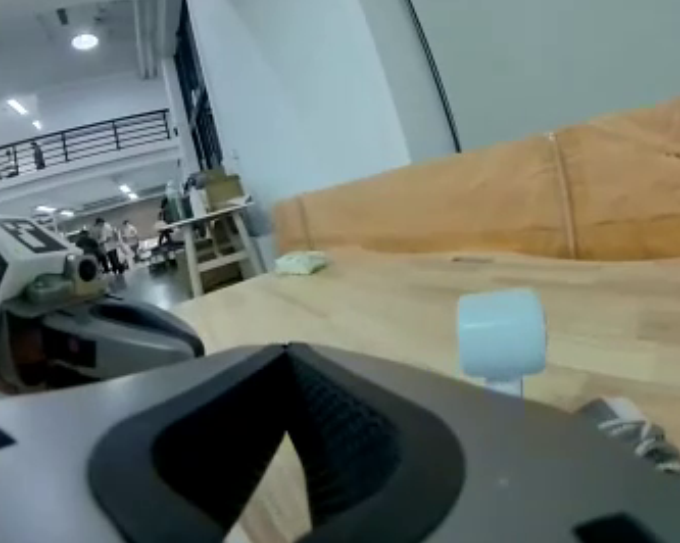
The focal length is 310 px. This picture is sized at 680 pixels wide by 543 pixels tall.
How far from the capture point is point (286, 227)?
71.19 inches

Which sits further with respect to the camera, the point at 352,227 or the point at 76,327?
the point at 352,227

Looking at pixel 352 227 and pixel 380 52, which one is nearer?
pixel 380 52

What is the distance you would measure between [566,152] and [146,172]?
636.4cm

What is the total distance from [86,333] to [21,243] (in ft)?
0.288

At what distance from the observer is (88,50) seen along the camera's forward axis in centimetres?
348.7

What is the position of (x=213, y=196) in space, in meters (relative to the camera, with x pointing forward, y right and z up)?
(1.969, -0.873, 0.498)

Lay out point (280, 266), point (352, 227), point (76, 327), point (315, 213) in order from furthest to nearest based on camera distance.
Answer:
point (315, 213), point (352, 227), point (280, 266), point (76, 327)

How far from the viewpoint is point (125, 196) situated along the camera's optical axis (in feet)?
15.891

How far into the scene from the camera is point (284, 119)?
1.540 metres

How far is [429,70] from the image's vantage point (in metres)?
0.965

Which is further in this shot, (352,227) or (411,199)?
(352,227)

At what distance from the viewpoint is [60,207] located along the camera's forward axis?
426.1 centimetres

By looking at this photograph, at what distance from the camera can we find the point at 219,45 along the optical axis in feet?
6.412

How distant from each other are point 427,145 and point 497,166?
344 mm

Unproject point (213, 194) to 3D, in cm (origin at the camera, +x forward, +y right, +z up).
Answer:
(197.8, -87.9, 51.5)

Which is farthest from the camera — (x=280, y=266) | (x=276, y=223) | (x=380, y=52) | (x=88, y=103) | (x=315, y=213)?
(x=88, y=103)

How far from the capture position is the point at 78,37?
3122mm

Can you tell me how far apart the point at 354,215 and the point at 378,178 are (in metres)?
0.230

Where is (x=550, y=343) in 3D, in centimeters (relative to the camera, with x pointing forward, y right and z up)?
(40.3, 28.8, -10.8)

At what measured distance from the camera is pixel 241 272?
111.83 inches

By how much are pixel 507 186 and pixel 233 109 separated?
2.227 meters

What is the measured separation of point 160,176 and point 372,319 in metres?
6.112
